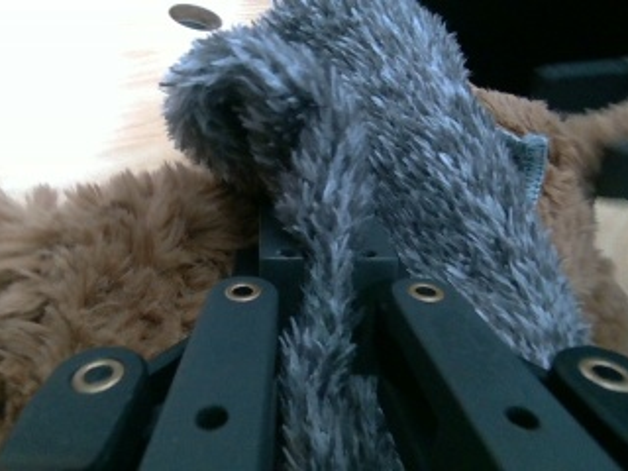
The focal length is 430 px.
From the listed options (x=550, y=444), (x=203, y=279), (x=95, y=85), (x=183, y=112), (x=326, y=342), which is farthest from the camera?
(x=95, y=85)

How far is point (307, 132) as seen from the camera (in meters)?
0.099

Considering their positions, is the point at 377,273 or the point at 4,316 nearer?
the point at 377,273

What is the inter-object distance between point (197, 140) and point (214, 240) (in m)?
0.036

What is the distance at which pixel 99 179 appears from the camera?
232 millimetres

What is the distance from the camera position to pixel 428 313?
74mm

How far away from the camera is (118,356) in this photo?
0.063m

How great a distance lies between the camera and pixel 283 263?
0.290 ft

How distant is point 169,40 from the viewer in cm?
34.7

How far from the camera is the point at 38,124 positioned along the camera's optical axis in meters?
0.244

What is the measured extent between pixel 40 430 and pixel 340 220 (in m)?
0.064

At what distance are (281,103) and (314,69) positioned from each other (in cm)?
1.2

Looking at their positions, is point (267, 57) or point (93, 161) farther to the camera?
point (93, 161)

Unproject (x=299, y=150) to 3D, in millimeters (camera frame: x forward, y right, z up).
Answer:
(99, -4, 20)

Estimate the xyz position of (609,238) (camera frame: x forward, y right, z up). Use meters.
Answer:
(0.367, 0.242, -0.002)

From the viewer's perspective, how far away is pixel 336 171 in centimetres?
9.6

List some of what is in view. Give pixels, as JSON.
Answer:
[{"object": "cloth", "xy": [375, 167]}]

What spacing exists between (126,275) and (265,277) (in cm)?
6.4
